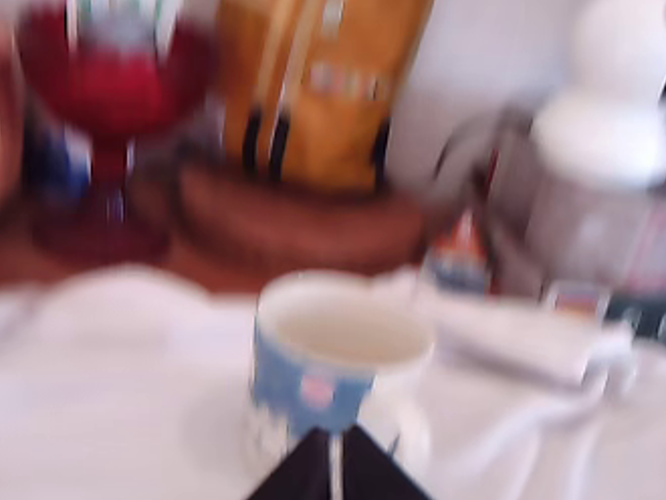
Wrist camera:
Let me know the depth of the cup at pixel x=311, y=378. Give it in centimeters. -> Somewhere near 37 cm.
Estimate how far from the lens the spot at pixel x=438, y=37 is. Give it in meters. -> It's 0.70 m away.
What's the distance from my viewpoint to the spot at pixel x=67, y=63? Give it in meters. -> Somewhere near 0.51 m.
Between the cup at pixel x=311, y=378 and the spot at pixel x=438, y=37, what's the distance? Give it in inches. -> I'd say 16 in.
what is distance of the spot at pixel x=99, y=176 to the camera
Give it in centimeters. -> Approximately 59 cm.
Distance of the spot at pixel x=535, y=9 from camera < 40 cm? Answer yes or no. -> no
